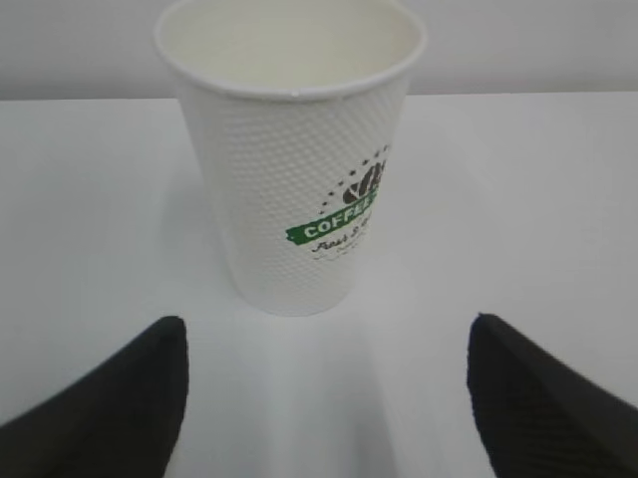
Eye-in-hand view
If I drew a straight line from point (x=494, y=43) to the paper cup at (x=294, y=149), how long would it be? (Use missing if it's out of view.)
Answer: 11.6 inches
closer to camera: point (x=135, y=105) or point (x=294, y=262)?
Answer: point (x=294, y=262)
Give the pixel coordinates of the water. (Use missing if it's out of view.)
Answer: missing
